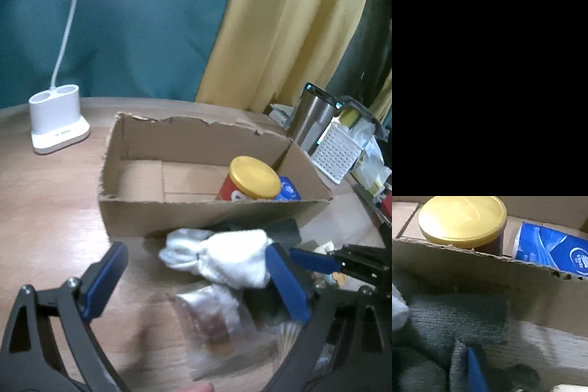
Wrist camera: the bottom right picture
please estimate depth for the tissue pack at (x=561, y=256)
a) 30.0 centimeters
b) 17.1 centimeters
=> b)
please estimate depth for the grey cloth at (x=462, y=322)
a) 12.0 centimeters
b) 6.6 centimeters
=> a)
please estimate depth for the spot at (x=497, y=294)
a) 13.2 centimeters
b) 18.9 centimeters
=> a)
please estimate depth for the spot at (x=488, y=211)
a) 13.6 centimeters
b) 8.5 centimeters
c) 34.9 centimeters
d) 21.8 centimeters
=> a)
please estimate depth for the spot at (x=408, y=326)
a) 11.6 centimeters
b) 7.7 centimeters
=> a)
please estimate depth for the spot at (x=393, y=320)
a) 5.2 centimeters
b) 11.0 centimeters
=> b)
